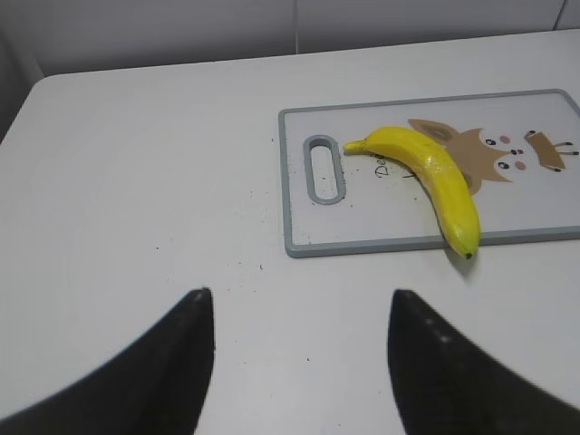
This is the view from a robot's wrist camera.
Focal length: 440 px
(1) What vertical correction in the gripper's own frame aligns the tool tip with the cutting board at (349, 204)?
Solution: Down 0.090 metres.
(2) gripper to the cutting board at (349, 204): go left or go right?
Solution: Right.
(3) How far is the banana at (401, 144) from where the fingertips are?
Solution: 0.388 metres.
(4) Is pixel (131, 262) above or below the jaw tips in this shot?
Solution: Above.
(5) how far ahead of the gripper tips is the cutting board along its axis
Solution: 0.333 metres.
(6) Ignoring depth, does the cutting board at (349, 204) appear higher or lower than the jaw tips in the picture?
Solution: Higher.
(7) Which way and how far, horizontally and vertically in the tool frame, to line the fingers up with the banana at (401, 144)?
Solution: Right 0.112 metres; down 0.035 metres.
